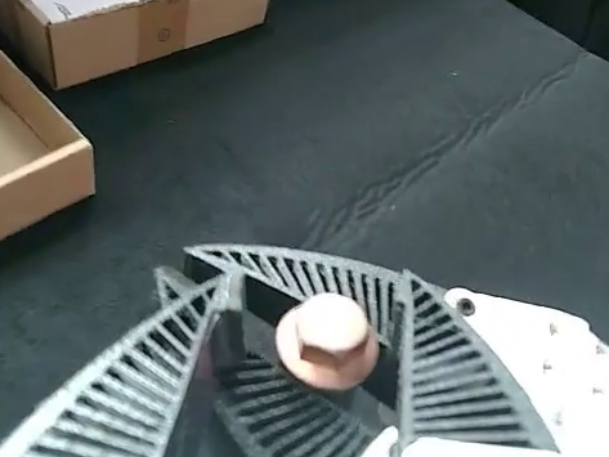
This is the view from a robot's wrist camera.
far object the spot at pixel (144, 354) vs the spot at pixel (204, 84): spot at pixel (204, 84)
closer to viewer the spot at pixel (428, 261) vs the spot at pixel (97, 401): spot at pixel (97, 401)
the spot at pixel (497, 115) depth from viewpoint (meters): 0.451
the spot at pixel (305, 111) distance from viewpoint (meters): 0.407
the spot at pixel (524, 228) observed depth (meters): 0.393
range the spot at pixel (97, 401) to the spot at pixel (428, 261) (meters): 0.286
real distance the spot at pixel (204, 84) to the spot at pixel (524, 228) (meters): 0.236
